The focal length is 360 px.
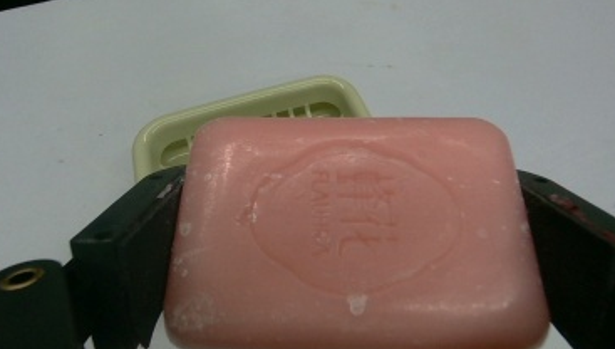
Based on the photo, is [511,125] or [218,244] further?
[511,125]

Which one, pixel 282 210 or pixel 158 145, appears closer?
pixel 282 210

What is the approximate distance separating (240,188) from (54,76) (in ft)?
0.819

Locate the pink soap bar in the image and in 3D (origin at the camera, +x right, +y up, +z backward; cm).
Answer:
[356,235], at (1.0, -1.2, -7.4)

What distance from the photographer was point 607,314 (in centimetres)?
6.5

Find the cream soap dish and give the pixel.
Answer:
(252, 109)

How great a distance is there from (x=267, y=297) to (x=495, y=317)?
4.3 centimetres

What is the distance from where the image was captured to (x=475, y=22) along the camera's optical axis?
0.278 m

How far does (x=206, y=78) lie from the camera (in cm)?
24.9

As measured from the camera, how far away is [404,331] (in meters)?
0.068

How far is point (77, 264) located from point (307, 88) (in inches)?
6.25

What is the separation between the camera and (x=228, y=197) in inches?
3.06

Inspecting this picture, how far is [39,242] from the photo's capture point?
0.189 metres

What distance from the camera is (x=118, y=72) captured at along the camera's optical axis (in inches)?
9.95

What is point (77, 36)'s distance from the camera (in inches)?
10.77

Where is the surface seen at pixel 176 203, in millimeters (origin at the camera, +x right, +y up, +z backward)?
(-30, -7, -82)

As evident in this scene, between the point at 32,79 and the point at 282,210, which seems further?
the point at 32,79

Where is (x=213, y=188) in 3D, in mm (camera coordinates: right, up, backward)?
(-20, -3, -79)
